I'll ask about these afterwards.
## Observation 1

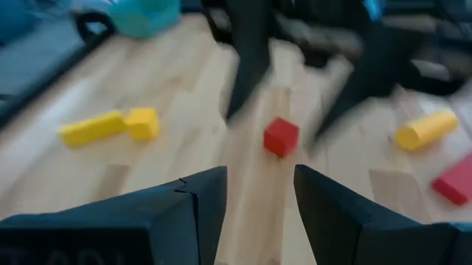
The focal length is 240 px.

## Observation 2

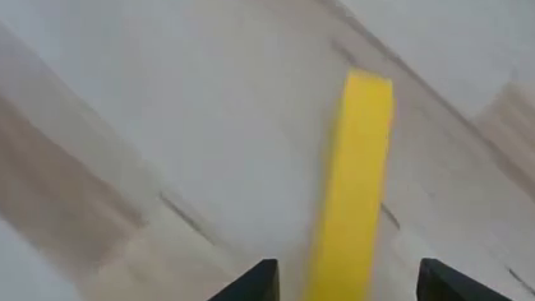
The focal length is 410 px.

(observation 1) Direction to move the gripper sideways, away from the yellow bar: right.
